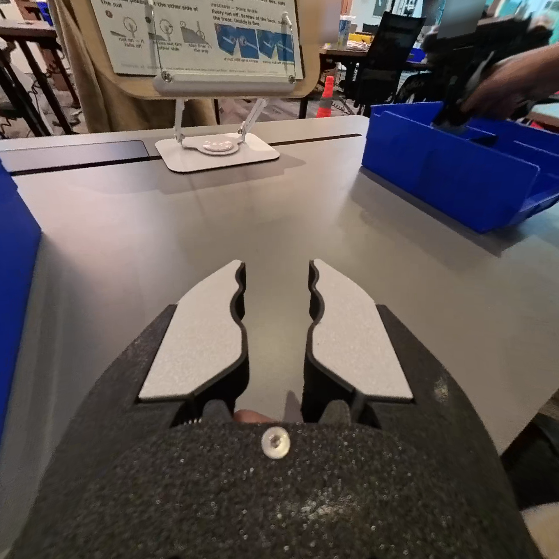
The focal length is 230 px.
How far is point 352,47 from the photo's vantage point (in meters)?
2.27

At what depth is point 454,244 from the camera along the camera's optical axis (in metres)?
0.33

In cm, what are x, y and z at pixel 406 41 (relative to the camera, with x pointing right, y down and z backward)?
(120.0, -225.1, -221.5)

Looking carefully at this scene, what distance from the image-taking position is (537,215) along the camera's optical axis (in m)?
0.41

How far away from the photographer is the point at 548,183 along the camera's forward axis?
400mm

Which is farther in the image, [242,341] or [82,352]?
[82,352]

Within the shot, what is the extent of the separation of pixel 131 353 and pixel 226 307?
0.03 m

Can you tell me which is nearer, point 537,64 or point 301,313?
point 301,313

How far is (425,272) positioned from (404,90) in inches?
157.95

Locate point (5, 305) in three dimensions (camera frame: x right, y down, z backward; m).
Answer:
(-0.213, 0.020, -0.182)

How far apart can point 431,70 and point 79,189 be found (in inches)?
156.02

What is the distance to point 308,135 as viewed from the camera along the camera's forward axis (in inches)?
23.80

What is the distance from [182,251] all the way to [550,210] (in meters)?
0.63

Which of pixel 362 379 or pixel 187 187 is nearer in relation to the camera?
pixel 362 379

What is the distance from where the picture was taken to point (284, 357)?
20.2 cm

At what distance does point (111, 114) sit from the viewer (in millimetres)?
1237

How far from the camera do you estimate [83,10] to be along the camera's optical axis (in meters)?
0.27

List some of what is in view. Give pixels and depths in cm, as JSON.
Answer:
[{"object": "instruction sheet", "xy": [199, 36], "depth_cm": 32.2}, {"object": "grey table", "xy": [211, 230], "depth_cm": 31.3}, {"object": "blue divided bin", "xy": [453, 169], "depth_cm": 34.8}, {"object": "white stand", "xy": [216, 151], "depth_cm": 46.9}, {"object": "orange cone", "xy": [326, 96], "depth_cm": 161.1}]
